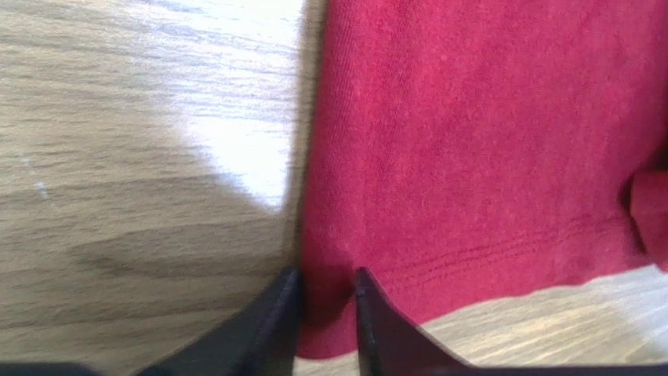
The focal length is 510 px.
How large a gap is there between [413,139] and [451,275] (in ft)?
0.182

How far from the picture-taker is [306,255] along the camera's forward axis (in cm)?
14.9

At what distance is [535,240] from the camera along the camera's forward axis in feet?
0.667

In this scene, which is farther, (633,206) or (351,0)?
(633,206)

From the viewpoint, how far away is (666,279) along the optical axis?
302 millimetres

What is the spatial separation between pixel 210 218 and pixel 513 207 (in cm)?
11.5

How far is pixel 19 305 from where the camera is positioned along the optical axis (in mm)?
115

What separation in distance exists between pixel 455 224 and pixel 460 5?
0.232ft

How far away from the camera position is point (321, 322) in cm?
15.6

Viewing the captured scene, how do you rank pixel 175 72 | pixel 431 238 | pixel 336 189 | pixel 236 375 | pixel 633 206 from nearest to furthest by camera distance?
1. pixel 236 375
2. pixel 175 72
3. pixel 336 189
4. pixel 431 238
5. pixel 633 206

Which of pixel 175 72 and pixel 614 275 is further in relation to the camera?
pixel 614 275

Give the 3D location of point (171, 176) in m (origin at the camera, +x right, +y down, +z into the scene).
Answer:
(-0.039, -0.003, 0.125)

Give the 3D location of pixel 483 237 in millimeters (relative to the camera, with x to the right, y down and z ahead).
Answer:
(55, 18, 185)

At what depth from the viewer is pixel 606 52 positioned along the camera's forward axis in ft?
0.636

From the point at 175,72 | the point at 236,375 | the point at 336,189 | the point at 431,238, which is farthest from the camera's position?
the point at 431,238

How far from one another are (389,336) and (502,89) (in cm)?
11.1

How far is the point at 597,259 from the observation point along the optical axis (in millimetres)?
236

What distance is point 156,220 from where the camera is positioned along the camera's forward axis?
0.126 metres

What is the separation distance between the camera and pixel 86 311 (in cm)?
12.3

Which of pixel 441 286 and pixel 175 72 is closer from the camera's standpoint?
pixel 175 72

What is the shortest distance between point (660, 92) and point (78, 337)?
240 mm

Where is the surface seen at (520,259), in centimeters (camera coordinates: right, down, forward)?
(7.5, 2.9, 20.2)
